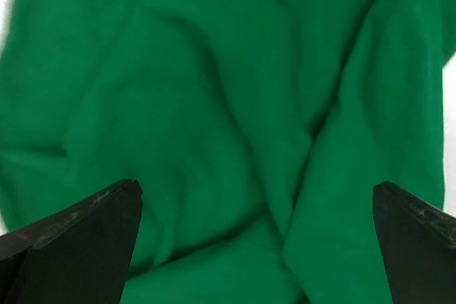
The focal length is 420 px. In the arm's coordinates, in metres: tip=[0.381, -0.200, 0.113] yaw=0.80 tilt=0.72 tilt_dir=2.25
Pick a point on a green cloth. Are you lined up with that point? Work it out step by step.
Green cloth: at (231, 43)
Going straight down, the gripper lands at: (246, 139)
Error right in the picture ~ -0.007 m
Error up in the picture ~ 0.053 m
Picture right, in the arm's axes = (cos(yaw), sin(yaw)) = (cos(0.80), sin(0.80)) = (0.697, 0.717)
Picture up, in the arm's axes = (-sin(yaw), cos(yaw)) = (-0.717, 0.697)
Move = error right * picture right + error up * picture up = -0.007 * (0.697, 0.717) + 0.053 * (-0.717, 0.697) = (-0.043, 0.032) m
New position = tip + move = (0.381, -0.200) + (-0.043, 0.032) = (0.338, -0.168) m
Distance to move = sqrt((-0.043)**2 + 0.032**2) = 0.054 m
Lined up (within 0.02 m)? 0.054 >= 0.02, so no
